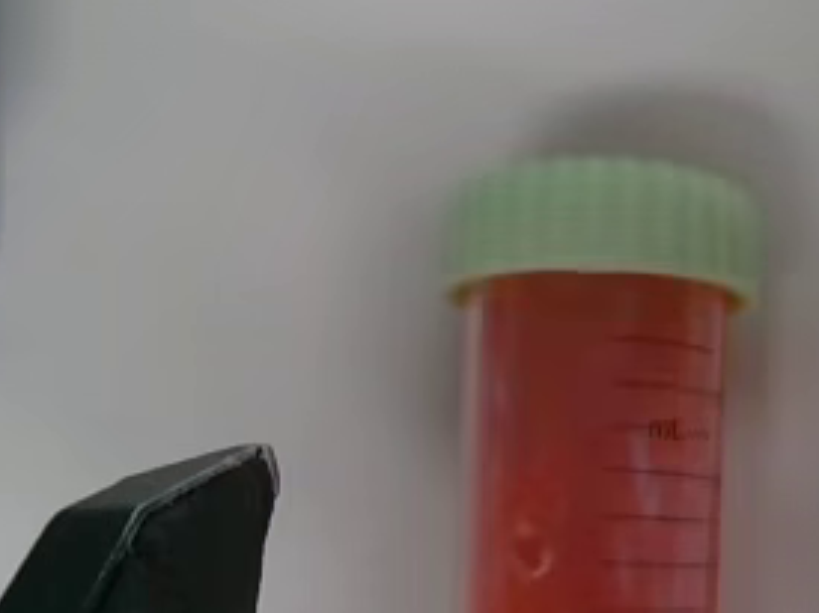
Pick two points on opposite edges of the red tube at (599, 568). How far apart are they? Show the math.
True size ≈ 2.7 cm
Edge pixels: (472, 568), (719, 568)
Apparent size = 719 - 472 = 247 px
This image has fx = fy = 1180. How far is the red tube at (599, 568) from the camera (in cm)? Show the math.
Depth = focal length * true size / apparent size = 1180 * 2.7 / 247 = 12.9 cm
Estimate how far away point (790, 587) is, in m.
0.137
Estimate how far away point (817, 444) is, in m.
0.139
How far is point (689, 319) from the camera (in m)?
0.127
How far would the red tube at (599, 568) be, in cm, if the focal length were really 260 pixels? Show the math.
Depth = focal length * true size / apparent size = 260 * 2.7 / 247 = 2.8 cm
